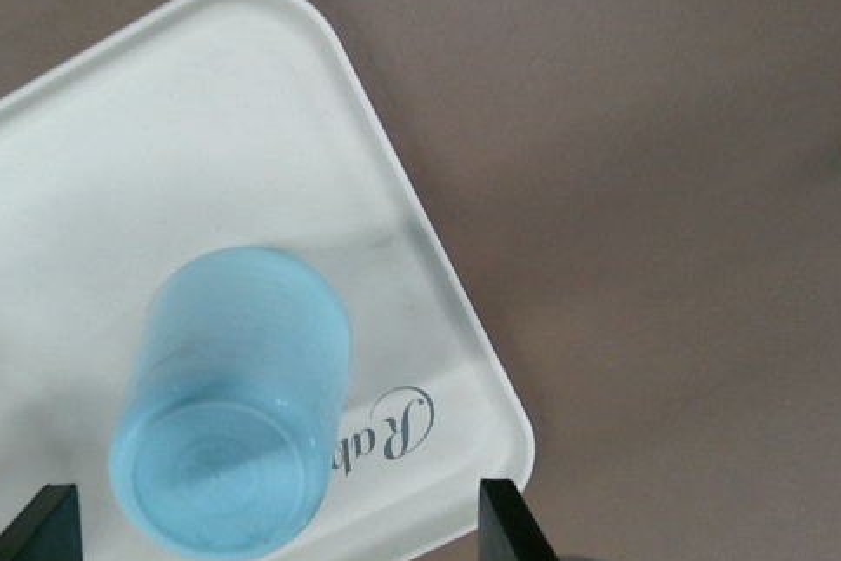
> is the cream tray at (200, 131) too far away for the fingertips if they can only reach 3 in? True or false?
True.
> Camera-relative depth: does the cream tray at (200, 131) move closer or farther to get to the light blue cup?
Closer.
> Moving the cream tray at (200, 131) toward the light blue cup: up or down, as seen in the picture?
Down.
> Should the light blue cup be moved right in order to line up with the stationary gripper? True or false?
True.
